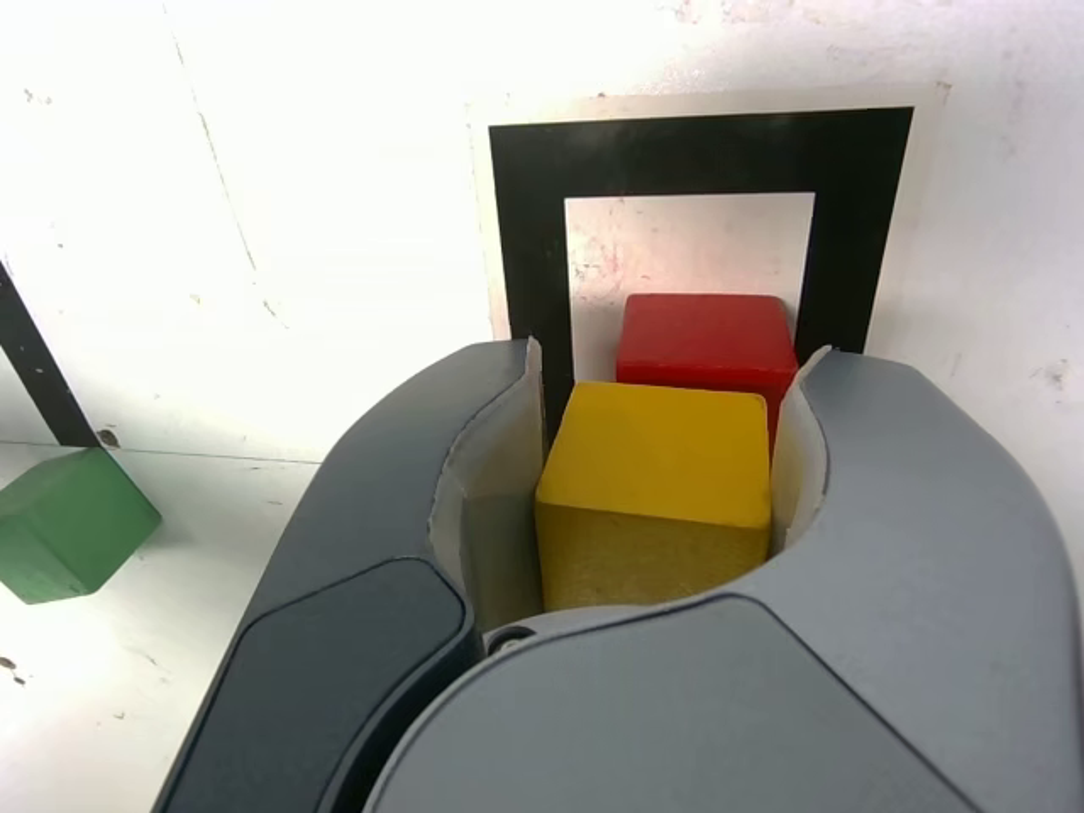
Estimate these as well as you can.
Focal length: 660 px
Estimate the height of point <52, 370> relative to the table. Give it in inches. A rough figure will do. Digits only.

0

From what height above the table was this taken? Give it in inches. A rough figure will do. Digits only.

7

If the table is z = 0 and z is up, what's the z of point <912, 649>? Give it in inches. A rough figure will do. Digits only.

5

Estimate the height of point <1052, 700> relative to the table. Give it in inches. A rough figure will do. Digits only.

5

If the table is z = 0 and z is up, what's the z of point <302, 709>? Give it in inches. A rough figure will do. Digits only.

5

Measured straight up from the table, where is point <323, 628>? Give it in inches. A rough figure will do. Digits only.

5

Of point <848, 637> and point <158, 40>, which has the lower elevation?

point <158, 40>

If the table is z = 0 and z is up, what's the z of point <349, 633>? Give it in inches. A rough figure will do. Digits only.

5

